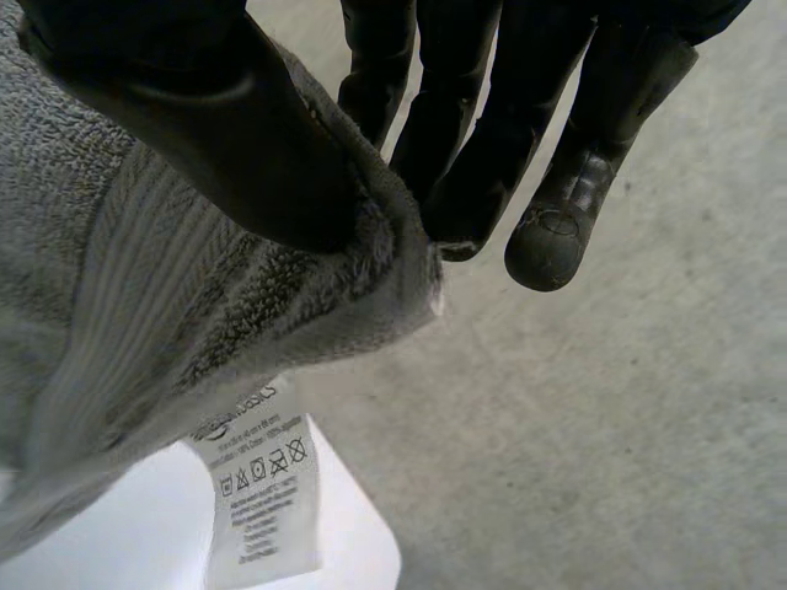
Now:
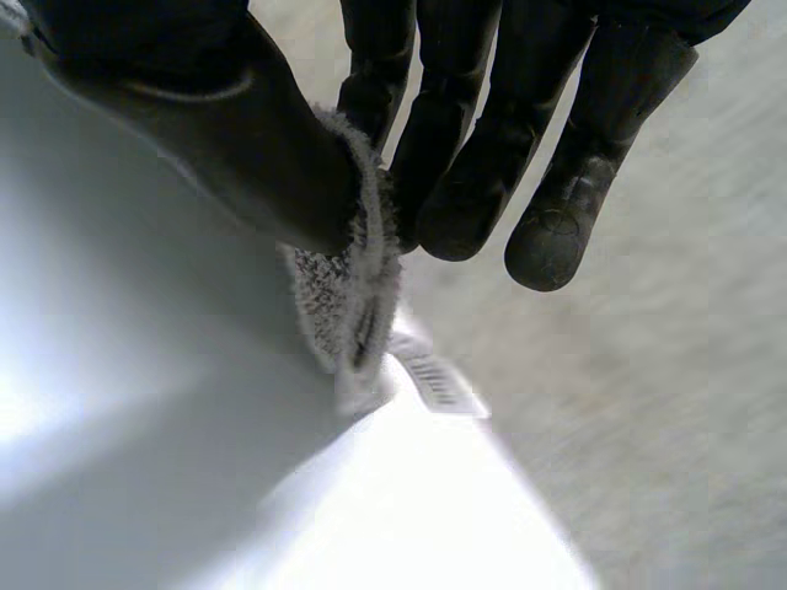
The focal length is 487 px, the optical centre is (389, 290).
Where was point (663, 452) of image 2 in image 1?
[430, 432]
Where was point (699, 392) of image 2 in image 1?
[451, 391]
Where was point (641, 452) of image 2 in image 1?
[417, 433]
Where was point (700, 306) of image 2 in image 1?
[452, 333]
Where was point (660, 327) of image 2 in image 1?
[428, 346]
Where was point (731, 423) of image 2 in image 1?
[470, 411]
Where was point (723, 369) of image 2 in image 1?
[465, 375]
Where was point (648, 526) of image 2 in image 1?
[422, 483]
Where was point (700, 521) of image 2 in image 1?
[453, 477]
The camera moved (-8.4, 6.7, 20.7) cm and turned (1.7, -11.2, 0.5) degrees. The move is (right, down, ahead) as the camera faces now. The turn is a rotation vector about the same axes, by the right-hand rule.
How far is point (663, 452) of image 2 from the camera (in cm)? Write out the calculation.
Same point in image 1: (430, 432)
Lens distortion: small
With the camera's turn undone = (430, 432) rotated by (-1.7, 11.2, -0.5) degrees = (531, 453)
Disparity in x = 531 − 663 = -132 px
Pixels from centre = 531 − 389 = 142 px
Depth = (focal length × move right − pixels from centre × move ahead) ÷ disparity = (487 × (-8.4) − 142 × 20.7) ÷ (-132) = (-4090.8 − 2939.4) ÷ (-132) = -7030.2 ÷ (-132) = 53.3 cm
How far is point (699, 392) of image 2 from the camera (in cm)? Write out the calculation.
Same point in image 1: (451, 391)
Lens distortion: small
With the camera's turn undone = (451, 391) rotated by (-1.7, 11.2, -0.5) degrees = (553, 410)
Disparity in x = 553 − 699 = -146 px
Pixels from centre = 553 − 389 = 164 px
Depth = (focal length × move right − pixels from centre × move ahead) ÷ disparity = (487 × (-8.4) − 164 × 20.7) ÷ (-146) = (-4090.8 − 3394.8) ÷ (-146) = -7485.6 ÷ (-146) = 51.3 cm
